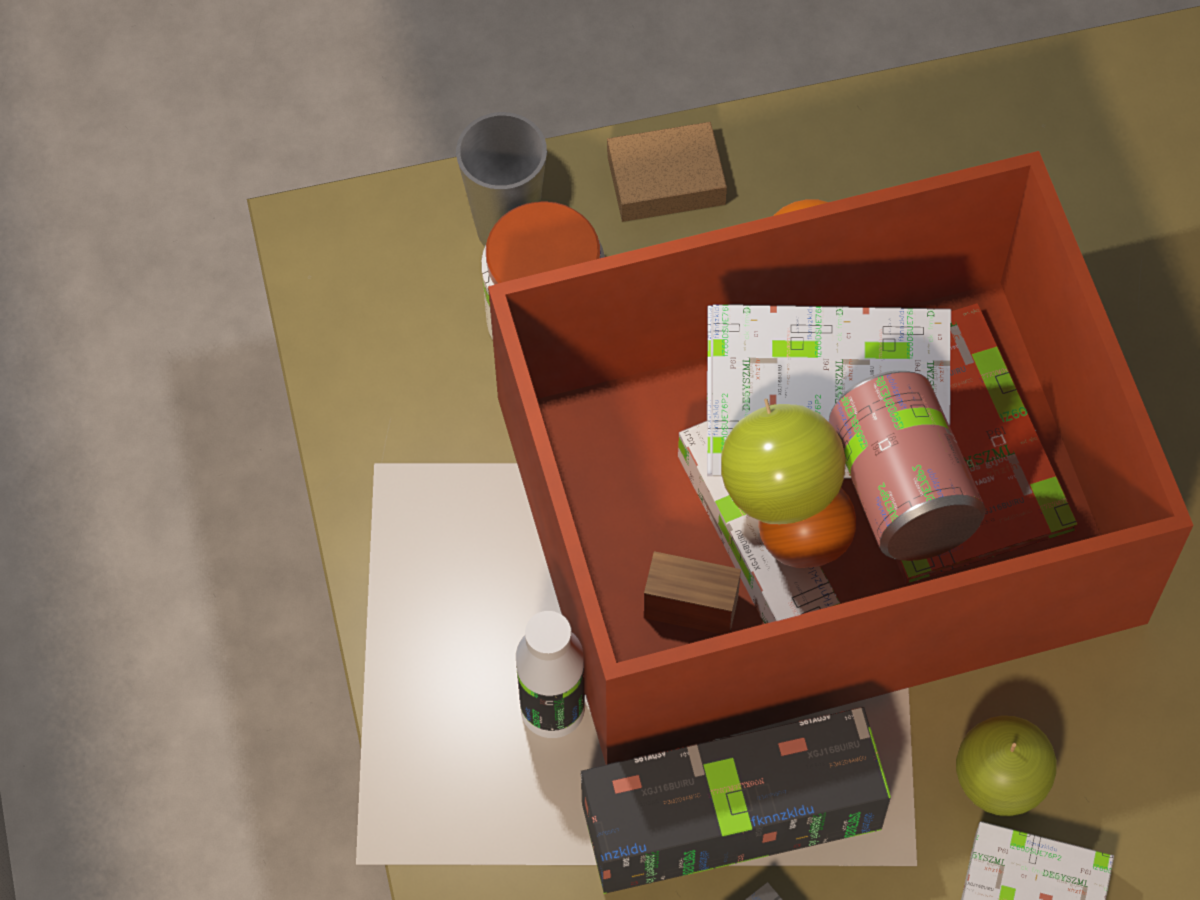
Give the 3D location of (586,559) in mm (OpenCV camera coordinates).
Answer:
(-10, 79, 1944)

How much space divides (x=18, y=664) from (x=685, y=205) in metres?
0.901

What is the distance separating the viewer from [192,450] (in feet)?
8.806

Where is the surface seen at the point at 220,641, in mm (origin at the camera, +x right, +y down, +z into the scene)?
(-365, 184, 2595)

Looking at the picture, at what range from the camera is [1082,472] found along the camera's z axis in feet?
6.410

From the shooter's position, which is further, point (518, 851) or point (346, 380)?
point (346, 380)

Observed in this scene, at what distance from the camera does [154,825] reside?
8.249ft

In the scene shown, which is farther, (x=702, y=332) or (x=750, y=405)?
(x=702, y=332)

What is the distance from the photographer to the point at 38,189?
9.245 feet

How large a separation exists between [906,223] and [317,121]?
3.558 feet

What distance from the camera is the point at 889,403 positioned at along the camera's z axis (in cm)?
179.3

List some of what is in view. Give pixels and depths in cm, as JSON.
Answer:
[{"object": "box", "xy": [734, 799], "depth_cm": 179.3}]

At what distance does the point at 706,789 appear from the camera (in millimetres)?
1796

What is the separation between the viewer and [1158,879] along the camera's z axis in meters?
1.841

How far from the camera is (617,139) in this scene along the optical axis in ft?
6.794

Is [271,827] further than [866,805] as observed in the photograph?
Yes

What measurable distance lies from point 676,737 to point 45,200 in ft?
4.037

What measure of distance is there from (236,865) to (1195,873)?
3.263 feet
